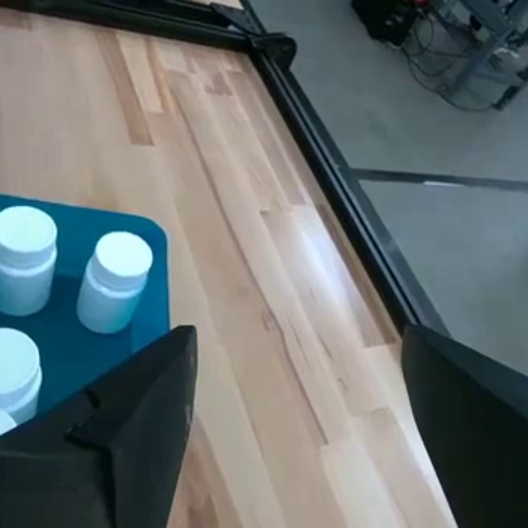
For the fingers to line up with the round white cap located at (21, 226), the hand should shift 153 millimetres to the left.
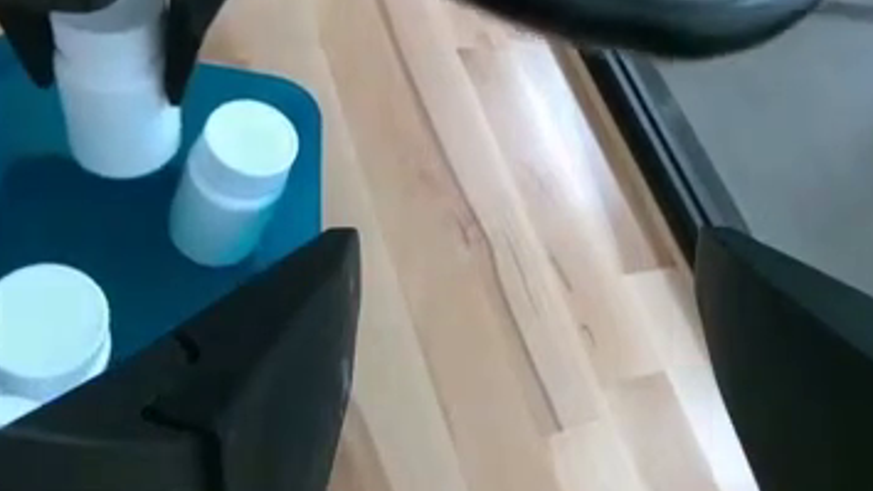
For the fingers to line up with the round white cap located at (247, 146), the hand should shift 94 millimetres to the left.
